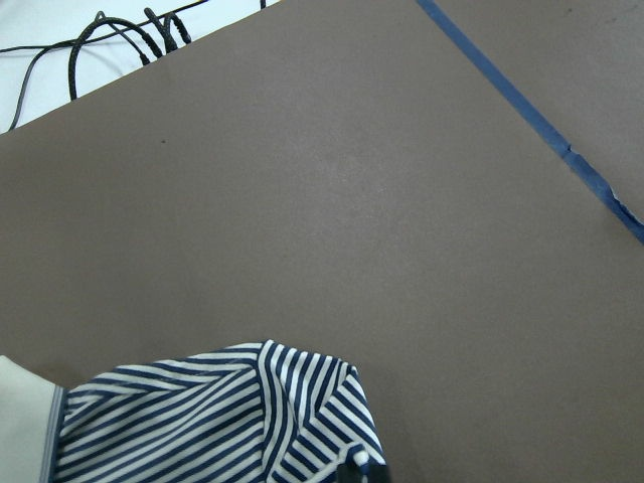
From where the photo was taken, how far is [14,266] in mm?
293

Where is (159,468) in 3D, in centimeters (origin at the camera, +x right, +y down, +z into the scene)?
(-7.9, 11.0, 22.3)

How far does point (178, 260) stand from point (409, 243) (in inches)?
5.36

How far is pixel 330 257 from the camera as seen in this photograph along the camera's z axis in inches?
10.48

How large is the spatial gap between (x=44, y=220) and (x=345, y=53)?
235 mm

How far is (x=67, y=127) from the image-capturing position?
1.116 ft

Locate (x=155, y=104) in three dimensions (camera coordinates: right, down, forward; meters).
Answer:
(-0.122, -0.099, 0.338)

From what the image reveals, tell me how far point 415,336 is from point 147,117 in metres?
0.240

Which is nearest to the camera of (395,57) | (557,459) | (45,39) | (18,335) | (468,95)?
(557,459)

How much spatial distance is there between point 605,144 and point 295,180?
18.6cm

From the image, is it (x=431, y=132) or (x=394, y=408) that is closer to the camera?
(x=394, y=408)

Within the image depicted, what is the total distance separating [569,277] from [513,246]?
0.103 ft

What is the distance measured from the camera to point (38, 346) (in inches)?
10.52

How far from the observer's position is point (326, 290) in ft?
0.846

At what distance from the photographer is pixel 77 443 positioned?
240 millimetres

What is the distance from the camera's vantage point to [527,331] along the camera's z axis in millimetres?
235

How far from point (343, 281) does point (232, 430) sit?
0.095m

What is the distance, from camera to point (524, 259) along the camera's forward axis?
25.1 centimetres

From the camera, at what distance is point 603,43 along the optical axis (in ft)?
1.004

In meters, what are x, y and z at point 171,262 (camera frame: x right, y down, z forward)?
(-0.091, 0.013, 0.278)

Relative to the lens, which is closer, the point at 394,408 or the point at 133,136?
the point at 394,408

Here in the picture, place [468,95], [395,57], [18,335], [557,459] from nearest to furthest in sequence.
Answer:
1. [557,459]
2. [18,335]
3. [468,95]
4. [395,57]

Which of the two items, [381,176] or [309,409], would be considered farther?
[381,176]
